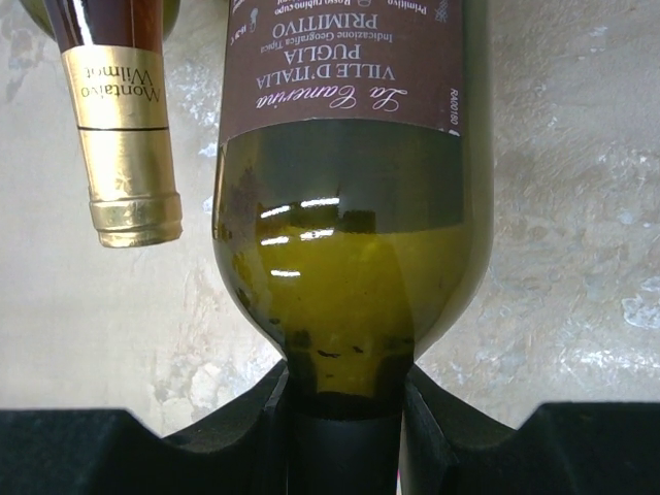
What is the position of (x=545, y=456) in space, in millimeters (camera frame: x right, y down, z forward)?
(17, 16, 34)

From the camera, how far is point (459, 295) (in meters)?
0.10

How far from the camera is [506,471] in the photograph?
42 mm

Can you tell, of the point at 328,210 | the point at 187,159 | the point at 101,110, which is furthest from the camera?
the point at 187,159

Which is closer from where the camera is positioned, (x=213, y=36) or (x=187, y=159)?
(x=213, y=36)

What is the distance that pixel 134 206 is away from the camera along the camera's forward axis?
0.15 metres

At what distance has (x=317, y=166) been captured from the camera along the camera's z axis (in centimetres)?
9.1

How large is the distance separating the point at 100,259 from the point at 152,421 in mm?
141

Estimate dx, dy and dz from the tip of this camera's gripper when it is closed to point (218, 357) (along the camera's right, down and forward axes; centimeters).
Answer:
(-8.8, 4.3, 18.8)

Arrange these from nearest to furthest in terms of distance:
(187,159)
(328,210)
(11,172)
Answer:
(328,210), (187,159), (11,172)

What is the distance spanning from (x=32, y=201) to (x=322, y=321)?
1.357ft

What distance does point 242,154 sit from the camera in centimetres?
9.8

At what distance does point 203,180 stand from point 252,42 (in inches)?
8.98

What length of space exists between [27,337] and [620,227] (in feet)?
1.65

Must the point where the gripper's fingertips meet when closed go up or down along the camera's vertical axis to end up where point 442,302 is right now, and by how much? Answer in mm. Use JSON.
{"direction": "up", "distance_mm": 25}

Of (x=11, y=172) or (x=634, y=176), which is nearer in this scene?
(x=634, y=176)

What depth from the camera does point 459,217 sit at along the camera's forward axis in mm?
98

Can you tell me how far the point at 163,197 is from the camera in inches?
6.07

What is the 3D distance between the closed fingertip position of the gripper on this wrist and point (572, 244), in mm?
139

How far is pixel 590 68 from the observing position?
201 mm

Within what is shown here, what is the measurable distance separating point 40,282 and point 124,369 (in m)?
0.12

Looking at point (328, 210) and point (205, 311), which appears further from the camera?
point (205, 311)

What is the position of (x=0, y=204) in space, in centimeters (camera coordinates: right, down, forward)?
(-31.0, -4.0, 43.4)

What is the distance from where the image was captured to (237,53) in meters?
0.10

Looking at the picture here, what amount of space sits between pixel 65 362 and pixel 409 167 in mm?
439

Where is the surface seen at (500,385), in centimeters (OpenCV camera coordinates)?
(9.4, 7.6, 24.0)

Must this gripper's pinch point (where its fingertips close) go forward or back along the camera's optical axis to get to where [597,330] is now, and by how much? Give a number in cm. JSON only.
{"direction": "forward", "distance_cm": 6.8}
